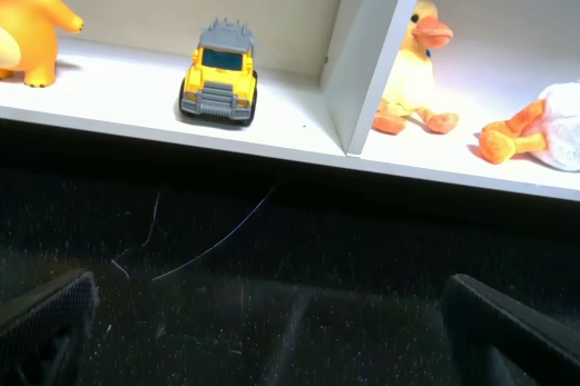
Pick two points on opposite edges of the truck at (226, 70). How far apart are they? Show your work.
Physical size ≈ 5.3 cm
Edge pixels: (192, 64), (256, 76)
Apparent size = √((256 − 192)² + (76 − 64)²) = 65 px
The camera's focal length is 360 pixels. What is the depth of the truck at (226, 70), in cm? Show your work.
Depth = focal length × physical size / apparent size = 360 × 5.3 / 65 = 29.4 cm
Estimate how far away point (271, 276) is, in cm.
30.2
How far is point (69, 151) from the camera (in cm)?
40.6
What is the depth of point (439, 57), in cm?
40.1
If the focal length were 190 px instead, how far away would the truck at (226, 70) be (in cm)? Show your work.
Depth = focal length × physical size / apparent size = 190 × 5.3 / 65 = 15.5 cm
